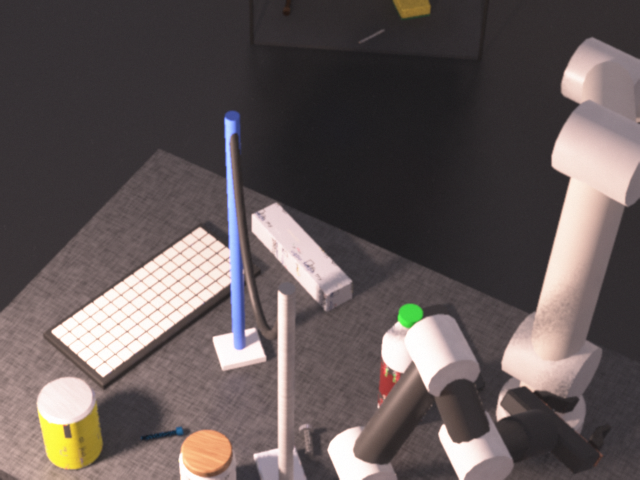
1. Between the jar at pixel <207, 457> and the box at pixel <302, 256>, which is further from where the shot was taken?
box
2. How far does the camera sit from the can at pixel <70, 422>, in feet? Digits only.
6.4
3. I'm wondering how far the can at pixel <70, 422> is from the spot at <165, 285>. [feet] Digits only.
1.1
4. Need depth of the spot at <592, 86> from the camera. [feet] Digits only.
6.5
